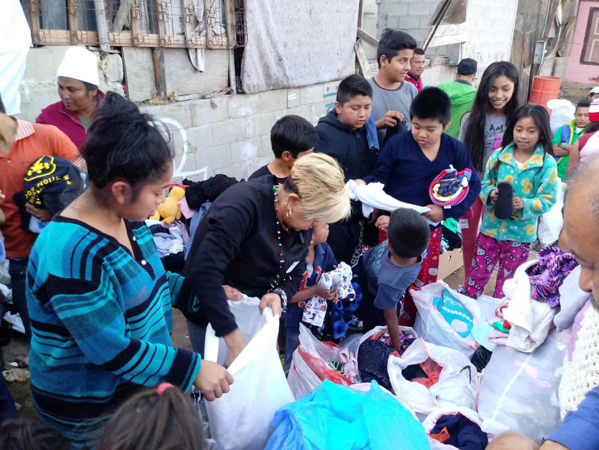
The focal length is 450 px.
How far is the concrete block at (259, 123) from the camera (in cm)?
506.2
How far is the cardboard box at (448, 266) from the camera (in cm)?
415.2
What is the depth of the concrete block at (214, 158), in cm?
460.2
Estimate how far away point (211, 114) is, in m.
4.43
